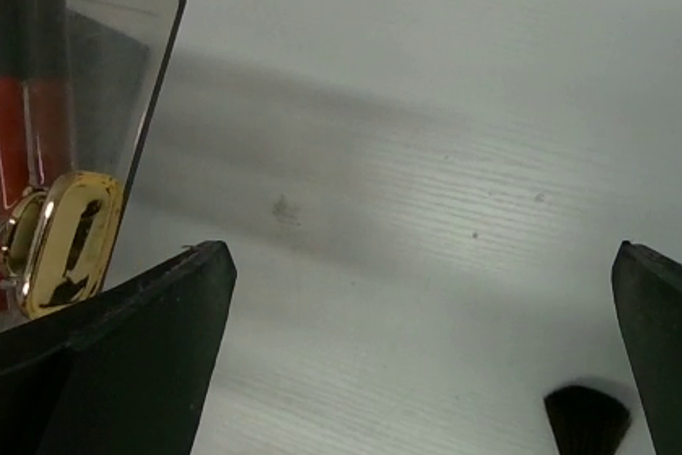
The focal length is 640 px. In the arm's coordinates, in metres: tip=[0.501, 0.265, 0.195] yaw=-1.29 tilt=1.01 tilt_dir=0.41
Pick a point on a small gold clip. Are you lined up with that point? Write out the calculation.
Small gold clip: pixel (60, 231)
Spot straight below the gripper: (496, 256)
Gap right in the image ≈ -0.091 m
Gap up in the image ≈ 0.005 m
Image right, in the arm's axes = (cos(yaw), sin(yaw)) = (cos(-1.29), sin(-1.29)) = (0.277, -0.961)
Image up, in the arm's axes = (-sin(yaw), cos(yaw)) = (0.961, 0.277)
Move = gap right × image right + gap up × image up = -0.091 × (0.277, -0.961) + 0.005 × (0.961, 0.277) = (-0.020, 0.089) m
Target = tip + move = (0.501, 0.265) + (-0.020, 0.089) = (0.481, 0.354) m
Distance to move = √((-0.020)² + 0.089²) = 0.091 m
Lined up (within 0.02 m)? 0.091 ≥ 0.02, so no
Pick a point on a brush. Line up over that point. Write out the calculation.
Brush: pixel (588, 418)
Spot straight below the gripper: (496, 256)
Gap right in the image ≈ 0.043 m
Gap up in the image ≈ -0.077 m
Image right, in the arm's axes = (cos(yaw), sin(yaw)) = (cos(-1.29), sin(-1.29)) = (0.277, -0.961)
Image up, in the arm's axes = (-sin(yaw), cos(yaw)) = (0.961, 0.277)
Move = gap right × image right + gap up × image up = 0.043 × (0.277, -0.961) + (-0.077) × (0.961, 0.277) = (-0.062, -0.063) m
Target = tip + move = (0.501, 0.265) + (-0.062, -0.063) = (0.439, 0.202) m
Distance to move = √((-0.062)² + (-0.063)²) = 0.088 m
Lined up to begin with (within 0.02 m)? 0.088 ≥ 0.02, so no
